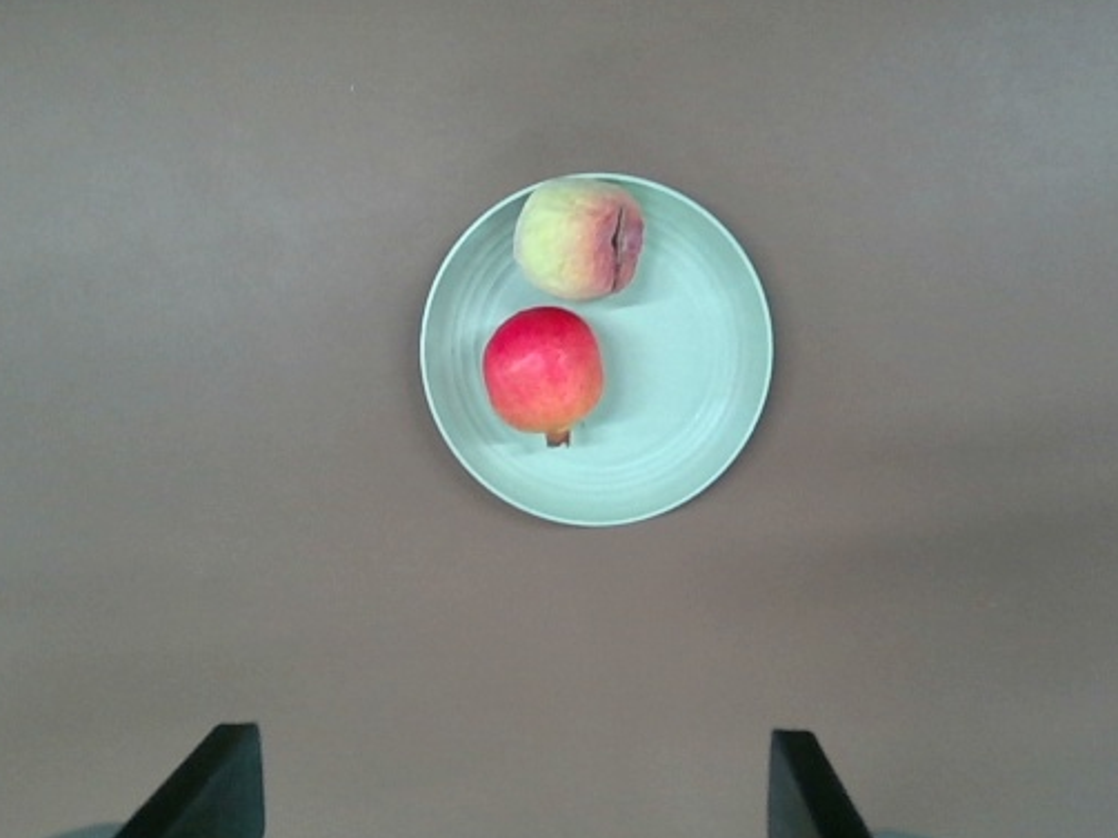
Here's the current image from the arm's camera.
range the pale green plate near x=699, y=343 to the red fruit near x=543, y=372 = 12.5 cm
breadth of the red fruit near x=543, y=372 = 7.3 cm
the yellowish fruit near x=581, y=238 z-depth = 48.9 cm
